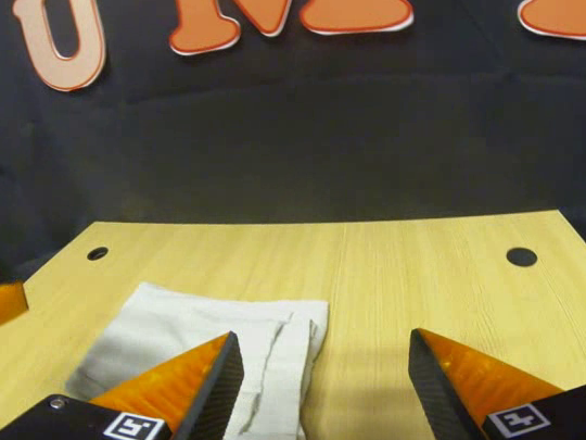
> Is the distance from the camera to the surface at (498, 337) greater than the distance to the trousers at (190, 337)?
no
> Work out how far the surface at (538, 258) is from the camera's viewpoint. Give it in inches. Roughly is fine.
Approximately 18 inches.
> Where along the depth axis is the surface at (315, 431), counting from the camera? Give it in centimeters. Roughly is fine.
It's 31 centimeters away.
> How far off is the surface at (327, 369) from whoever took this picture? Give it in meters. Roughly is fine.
Close to 0.39 meters.
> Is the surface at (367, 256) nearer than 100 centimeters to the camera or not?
yes
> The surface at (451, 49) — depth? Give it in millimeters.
About 393 millimeters.
